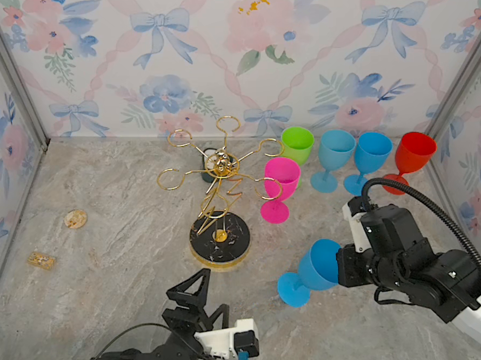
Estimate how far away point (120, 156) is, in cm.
119.3
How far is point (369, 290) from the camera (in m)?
0.933
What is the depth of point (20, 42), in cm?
101.6
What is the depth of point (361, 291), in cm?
93.2
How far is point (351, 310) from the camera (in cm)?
90.4
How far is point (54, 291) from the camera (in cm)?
93.2
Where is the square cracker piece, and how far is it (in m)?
(47, 262), 0.963 m
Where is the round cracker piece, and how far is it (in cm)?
(74, 219), 104.8 cm
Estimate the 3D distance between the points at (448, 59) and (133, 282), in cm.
98.2
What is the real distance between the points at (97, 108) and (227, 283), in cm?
63.7
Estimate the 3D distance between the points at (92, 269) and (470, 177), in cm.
101.0
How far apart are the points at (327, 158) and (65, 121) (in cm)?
77.1
